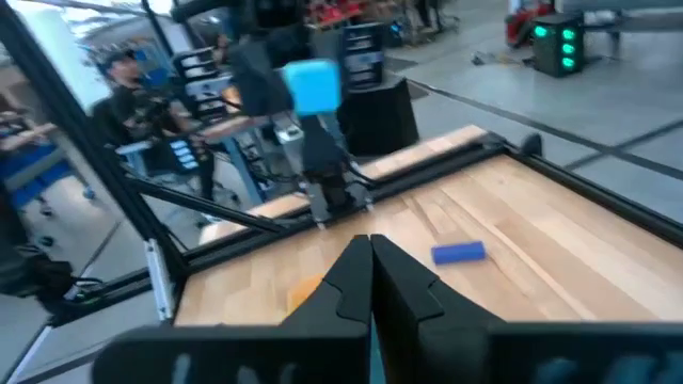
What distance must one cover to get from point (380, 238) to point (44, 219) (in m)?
5.267

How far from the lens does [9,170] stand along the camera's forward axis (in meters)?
3.221

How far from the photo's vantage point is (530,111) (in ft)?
8.833

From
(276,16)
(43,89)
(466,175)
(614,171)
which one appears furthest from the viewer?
(614,171)

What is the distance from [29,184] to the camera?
3334 millimetres

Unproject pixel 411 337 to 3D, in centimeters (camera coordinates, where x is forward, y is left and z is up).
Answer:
(6.5, -1.4, -2.8)

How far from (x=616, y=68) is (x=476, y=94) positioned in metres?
1.132

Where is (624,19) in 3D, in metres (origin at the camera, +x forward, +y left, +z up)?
(3.110, -2.603, 1.549)

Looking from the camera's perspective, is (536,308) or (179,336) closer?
(179,336)

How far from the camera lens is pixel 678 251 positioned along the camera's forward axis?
414 mm

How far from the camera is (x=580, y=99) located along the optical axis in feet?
8.594

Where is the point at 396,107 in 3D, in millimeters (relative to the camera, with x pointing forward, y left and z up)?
(2469, -403, 589)

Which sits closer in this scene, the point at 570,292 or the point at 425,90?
the point at 570,292

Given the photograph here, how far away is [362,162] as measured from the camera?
2.767 meters

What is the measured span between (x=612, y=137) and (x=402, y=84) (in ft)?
4.453

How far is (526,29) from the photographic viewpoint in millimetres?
4001

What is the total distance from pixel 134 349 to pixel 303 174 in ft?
2.134

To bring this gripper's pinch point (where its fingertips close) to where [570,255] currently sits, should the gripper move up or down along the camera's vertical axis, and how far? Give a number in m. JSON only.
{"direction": "down", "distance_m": 0.071}

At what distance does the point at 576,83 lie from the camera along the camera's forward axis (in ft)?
9.543

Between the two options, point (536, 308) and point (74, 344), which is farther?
point (74, 344)

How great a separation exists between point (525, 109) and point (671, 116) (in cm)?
88.4

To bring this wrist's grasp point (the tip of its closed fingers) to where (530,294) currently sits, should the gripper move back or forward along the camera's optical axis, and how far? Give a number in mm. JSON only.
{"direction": "forward", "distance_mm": 317}

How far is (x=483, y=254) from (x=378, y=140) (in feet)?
7.289

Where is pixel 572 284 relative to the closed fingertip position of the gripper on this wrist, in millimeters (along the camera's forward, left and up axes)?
(312, -277, -99)

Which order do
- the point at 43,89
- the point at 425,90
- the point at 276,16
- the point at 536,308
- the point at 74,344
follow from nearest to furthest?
the point at 276,16 → the point at 536,308 → the point at 43,89 → the point at 74,344 → the point at 425,90

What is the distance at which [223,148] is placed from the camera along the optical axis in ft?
6.501

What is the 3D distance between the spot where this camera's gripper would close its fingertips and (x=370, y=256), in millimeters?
22
